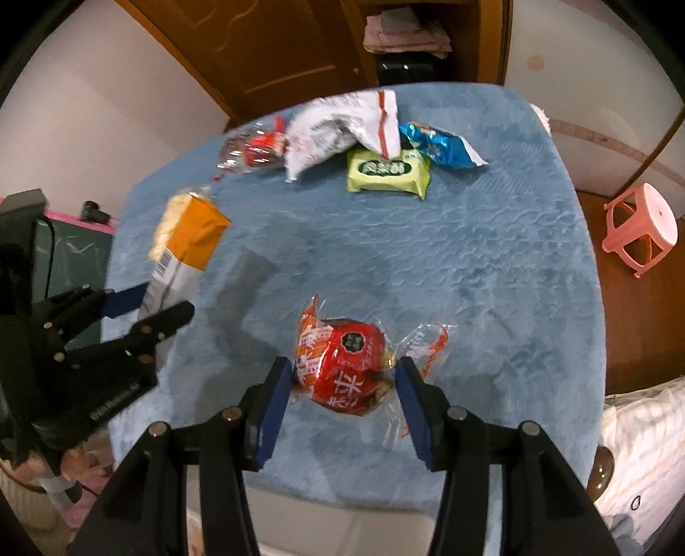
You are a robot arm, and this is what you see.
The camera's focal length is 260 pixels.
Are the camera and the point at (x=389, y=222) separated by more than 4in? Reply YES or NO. YES.
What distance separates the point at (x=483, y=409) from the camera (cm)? Estimated at 15.6cm.
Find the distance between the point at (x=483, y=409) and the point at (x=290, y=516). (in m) Straight line: 0.190m.
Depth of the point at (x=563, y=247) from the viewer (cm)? Around 15.6cm.
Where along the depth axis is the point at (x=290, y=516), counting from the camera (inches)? It's roughly 6.7in from the lens.
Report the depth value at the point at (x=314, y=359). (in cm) Roughly 10.9cm from the viewpoint.
